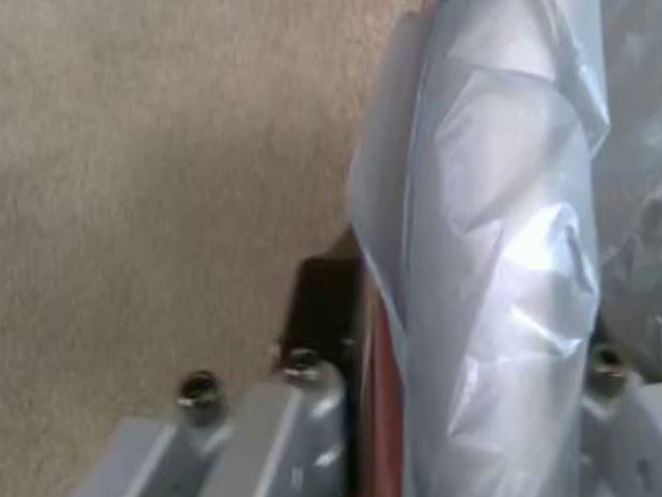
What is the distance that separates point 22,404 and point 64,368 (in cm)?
2.4

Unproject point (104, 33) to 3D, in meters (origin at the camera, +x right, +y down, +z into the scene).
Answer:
(-0.143, -0.102, 0.344)

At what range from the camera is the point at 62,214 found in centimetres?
32.0

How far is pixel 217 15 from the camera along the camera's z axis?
0.36m

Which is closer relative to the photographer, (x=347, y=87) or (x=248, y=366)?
(x=248, y=366)

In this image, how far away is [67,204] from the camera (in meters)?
0.32

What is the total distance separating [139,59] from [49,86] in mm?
53

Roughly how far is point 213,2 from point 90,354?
0.612 ft

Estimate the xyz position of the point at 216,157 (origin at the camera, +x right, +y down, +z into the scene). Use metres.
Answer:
(-0.073, -0.044, 0.343)

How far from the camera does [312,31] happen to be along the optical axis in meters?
0.37

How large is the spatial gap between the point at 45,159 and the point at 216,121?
100mm

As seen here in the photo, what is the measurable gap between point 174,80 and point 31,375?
155mm

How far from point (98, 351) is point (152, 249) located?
0.171ft

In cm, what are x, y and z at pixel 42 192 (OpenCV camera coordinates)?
(-16.8, -2.4, 32.0)

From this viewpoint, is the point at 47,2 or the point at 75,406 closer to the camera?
the point at 75,406

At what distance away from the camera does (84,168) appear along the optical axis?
1.072ft

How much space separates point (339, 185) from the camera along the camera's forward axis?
0.35 meters

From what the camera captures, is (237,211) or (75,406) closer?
(75,406)

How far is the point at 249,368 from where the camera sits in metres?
0.32

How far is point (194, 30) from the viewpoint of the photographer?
1.165 ft

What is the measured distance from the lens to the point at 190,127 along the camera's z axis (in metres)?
0.34
